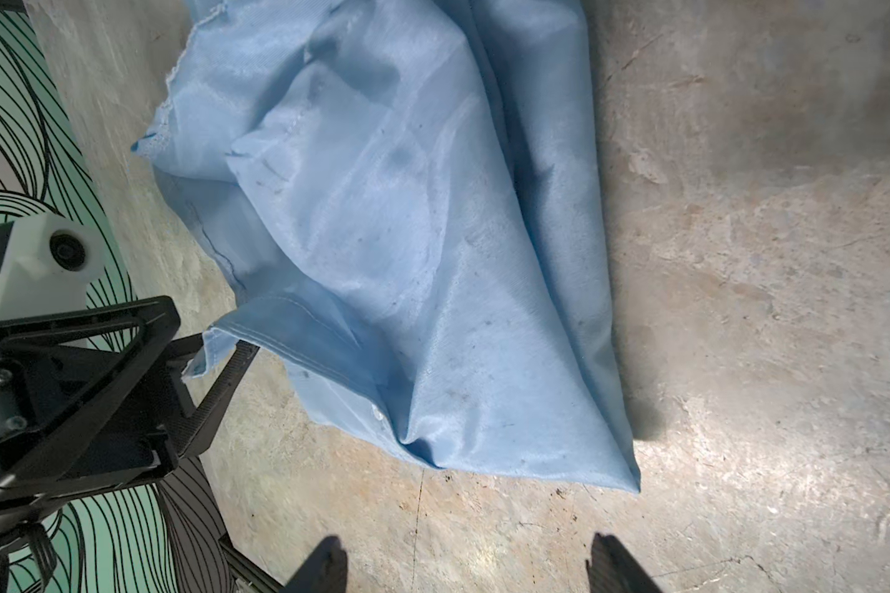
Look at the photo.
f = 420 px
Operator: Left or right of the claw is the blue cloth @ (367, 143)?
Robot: Should be left.
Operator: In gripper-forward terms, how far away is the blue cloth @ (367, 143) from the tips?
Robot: Looks like 103 mm.
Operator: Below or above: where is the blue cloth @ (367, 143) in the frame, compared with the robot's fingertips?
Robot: The blue cloth @ (367, 143) appears above the robot's fingertips in the frame.
